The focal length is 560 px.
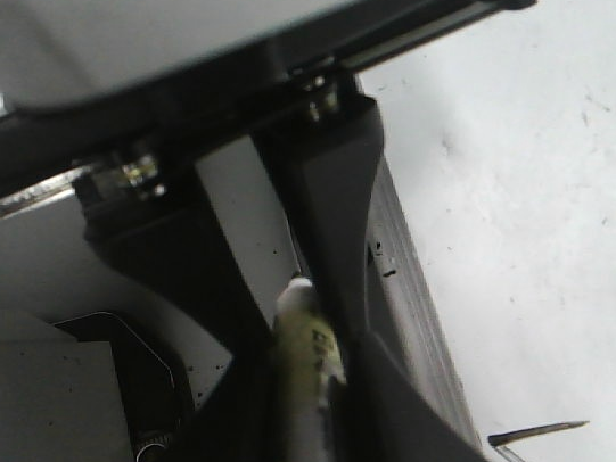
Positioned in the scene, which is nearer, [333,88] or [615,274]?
[333,88]

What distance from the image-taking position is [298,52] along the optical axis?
0.089 metres

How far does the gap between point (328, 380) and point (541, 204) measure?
149 mm

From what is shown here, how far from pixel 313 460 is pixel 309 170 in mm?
52

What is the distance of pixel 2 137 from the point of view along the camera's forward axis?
95 millimetres

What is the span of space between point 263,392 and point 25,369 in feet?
2.212

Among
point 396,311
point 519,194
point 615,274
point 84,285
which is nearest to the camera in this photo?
point 615,274

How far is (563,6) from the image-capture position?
0.225 m

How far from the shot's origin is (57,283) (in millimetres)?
1040

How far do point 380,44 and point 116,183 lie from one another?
0.194 feet

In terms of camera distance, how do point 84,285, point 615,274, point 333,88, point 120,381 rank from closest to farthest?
point 333,88 → point 615,274 → point 120,381 → point 84,285

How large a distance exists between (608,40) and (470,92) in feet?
0.181

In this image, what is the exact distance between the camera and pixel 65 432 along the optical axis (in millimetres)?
678

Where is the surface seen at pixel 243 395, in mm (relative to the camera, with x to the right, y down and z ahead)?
(-10, 26, 88)

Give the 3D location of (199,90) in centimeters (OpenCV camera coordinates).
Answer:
(-1.6, -2.1, 8.4)

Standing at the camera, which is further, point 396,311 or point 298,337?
point 396,311

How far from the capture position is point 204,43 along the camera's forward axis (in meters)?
0.058

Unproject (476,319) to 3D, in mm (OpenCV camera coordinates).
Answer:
(70, 37, 232)

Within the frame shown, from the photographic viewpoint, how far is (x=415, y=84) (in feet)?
0.862

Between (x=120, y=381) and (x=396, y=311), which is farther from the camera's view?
(x=120, y=381)

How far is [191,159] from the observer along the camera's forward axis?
0.109 metres

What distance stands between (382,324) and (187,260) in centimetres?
16.0

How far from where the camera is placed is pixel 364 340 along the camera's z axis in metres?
0.110
